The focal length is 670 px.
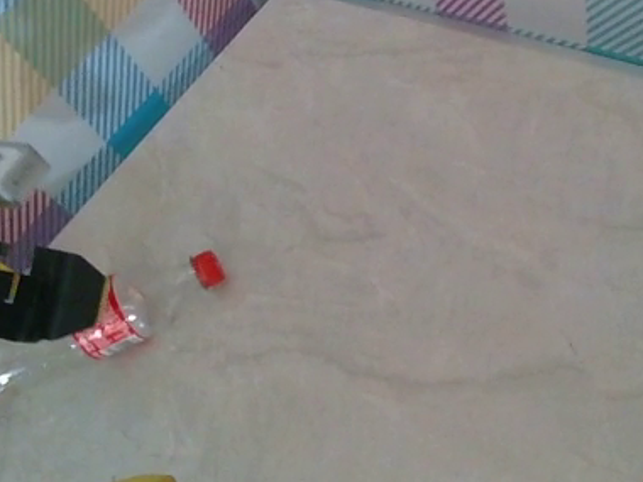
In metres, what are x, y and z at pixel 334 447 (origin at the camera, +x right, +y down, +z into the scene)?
(0.010, 0.152, 0.487)

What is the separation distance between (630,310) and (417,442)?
18.0 cm

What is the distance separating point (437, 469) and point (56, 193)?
0.540m

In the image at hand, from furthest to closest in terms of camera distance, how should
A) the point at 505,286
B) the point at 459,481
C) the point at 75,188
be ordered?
the point at 75,188 > the point at 505,286 > the point at 459,481

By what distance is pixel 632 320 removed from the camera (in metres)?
0.451

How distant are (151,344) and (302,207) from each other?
0.180 meters

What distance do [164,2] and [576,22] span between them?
460 millimetres

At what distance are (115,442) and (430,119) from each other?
393 millimetres

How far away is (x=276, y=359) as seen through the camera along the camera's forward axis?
545 millimetres

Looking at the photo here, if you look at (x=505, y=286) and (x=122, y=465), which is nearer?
(x=505, y=286)

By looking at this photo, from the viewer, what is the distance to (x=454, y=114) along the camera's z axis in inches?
24.11

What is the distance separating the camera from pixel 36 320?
0.462m

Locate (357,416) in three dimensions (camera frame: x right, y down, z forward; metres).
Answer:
(0.028, 0.131, 0.492)

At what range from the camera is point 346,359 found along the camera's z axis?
52.1 centimetres

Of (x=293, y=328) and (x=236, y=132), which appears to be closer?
(x=293, y=328)

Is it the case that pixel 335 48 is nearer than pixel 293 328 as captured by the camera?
No

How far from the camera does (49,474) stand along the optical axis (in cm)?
56.9

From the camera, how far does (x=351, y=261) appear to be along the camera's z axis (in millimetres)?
568

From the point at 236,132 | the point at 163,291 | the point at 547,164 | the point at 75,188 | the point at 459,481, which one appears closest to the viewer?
the point at 459,481

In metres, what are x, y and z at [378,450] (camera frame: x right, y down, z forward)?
(0.041, 0.151, 0.473)

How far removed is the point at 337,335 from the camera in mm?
535

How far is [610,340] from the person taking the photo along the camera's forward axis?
449 millimetres

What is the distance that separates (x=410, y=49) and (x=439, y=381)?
0.359 m
